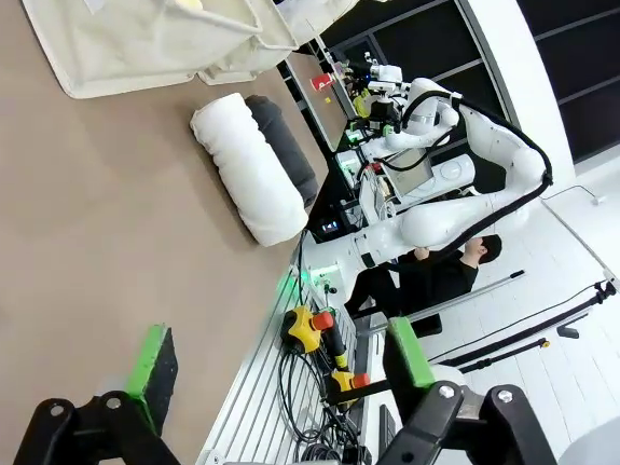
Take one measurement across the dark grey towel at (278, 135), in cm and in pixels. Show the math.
Actual size ≈ 20.6 cm
Endpoints: (256, 95), (313, 200)
Size in pixels = √((313 - 256)² + (200 - 95)²) = 119 px
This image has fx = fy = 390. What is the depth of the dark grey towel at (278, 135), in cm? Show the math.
Distance = focal length · actual size / size in pixels = 390 · 20.6 / 119 = 67.5 cm
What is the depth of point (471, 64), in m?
3.777
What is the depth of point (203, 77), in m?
0.598
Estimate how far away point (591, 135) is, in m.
3.344
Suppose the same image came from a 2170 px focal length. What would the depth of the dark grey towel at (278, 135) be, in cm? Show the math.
Distance = focal length · actual size / size in pixels = 2170 · 20.6 / 119 = 375.6 cm
